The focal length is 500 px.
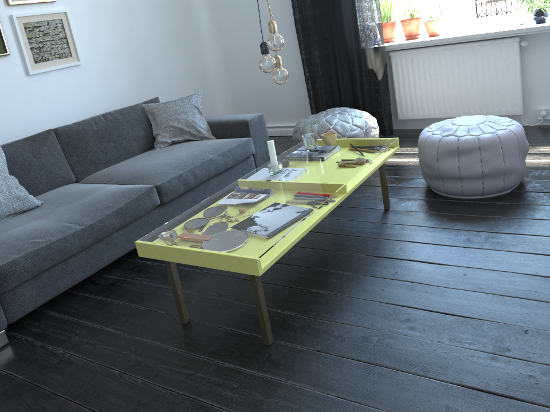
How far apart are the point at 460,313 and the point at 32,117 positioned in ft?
9.81

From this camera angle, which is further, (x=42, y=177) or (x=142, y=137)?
(x=142, y=137)

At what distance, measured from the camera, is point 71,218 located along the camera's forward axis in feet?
8.46

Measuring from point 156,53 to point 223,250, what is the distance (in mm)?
7129

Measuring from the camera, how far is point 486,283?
2.05 metres

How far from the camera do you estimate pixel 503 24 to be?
13.1ft

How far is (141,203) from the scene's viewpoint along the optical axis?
2779 mm

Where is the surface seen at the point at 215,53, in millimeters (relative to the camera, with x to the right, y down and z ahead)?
(-599, -1534, 4952)

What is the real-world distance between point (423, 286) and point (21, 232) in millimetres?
1847

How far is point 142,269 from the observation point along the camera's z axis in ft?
9.00

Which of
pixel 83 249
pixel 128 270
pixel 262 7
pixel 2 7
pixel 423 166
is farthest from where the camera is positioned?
pixel 262 7

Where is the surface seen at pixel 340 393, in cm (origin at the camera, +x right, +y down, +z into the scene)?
(21, 58, 165)

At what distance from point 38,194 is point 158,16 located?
2.05 m

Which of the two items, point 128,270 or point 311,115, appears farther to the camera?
point 311,115

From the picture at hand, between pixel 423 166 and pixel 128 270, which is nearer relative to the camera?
pixel 128 270

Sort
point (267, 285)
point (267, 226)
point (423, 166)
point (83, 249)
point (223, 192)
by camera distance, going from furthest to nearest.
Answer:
point (223, 192) > point (267, 226) > point (423, 166) > point (83, 249) > point (267, 285)

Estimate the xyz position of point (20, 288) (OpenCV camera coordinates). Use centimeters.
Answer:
(-112, 36, 230)

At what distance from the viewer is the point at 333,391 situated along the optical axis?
167 centimetres

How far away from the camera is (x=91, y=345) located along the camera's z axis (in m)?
2.16

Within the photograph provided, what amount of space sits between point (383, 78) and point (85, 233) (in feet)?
8.78

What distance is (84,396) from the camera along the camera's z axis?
6.16ft

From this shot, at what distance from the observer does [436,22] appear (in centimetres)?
397

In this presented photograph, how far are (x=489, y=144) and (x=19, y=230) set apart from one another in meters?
2.42
